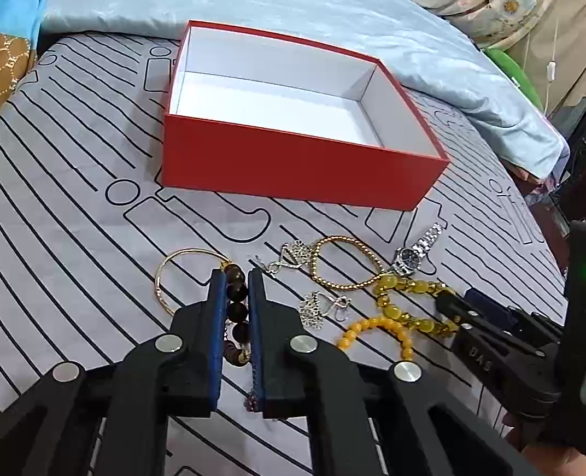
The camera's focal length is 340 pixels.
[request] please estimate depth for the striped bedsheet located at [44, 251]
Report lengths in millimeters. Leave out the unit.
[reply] 173
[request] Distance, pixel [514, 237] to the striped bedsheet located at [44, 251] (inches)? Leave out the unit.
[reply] 18.4
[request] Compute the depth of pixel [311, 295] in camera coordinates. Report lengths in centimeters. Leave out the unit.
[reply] 23.0
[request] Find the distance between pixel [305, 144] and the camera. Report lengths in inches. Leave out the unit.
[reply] 8.7
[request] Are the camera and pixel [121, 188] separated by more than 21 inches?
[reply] no
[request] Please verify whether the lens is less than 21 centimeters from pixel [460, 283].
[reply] no
